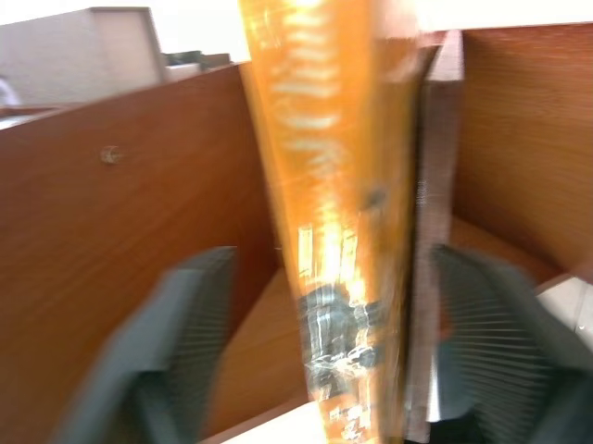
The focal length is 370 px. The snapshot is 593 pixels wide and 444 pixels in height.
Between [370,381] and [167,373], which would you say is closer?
[167,373]

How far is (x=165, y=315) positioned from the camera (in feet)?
0.23

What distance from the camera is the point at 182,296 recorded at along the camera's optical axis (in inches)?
2.90

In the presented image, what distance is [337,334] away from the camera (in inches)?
3.88

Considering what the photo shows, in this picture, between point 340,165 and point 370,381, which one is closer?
point 340,165

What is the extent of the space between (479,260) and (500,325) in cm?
2.1

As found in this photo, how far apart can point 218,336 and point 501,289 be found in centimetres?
6.5

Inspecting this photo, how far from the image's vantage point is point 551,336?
6.4cm

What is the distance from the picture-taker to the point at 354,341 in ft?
0.32

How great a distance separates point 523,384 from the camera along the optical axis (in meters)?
0.07

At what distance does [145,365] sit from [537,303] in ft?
0.24

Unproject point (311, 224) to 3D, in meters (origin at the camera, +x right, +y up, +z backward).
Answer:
(0.003, 0.000, -0.084)

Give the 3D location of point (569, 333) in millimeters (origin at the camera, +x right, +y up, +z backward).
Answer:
(48, -20, -64)

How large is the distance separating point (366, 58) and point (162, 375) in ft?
0.22

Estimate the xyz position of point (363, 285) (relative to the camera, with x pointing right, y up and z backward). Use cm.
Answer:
(1.6, -1.5, -9.0)

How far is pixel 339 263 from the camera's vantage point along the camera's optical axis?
3.49 inches

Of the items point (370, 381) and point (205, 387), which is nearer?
point (205, 387)

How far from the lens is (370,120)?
7.3 cm

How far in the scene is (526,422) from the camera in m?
0.07

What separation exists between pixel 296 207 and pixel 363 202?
15mm
